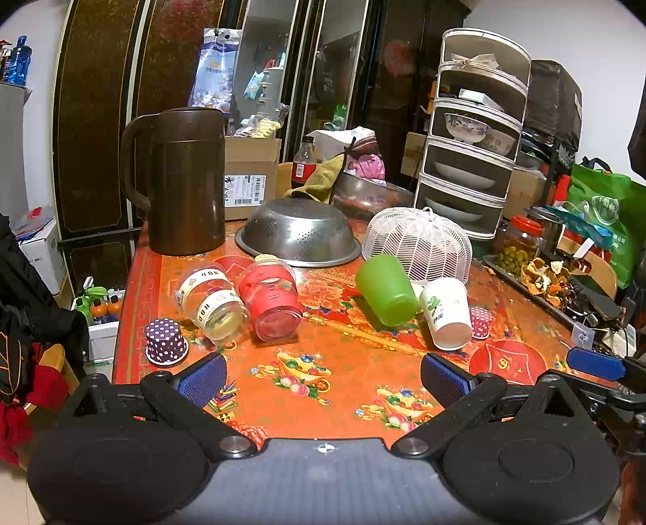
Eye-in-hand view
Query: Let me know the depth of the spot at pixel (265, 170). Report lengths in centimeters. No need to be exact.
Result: 63cm
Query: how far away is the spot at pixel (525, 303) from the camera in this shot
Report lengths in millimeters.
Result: 509mm
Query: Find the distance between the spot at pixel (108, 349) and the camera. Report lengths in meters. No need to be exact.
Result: 0.87m
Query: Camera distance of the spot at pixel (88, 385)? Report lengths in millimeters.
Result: 74mm
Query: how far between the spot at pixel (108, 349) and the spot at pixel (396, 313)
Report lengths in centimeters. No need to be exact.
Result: 102cm
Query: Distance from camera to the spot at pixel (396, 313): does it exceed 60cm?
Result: No
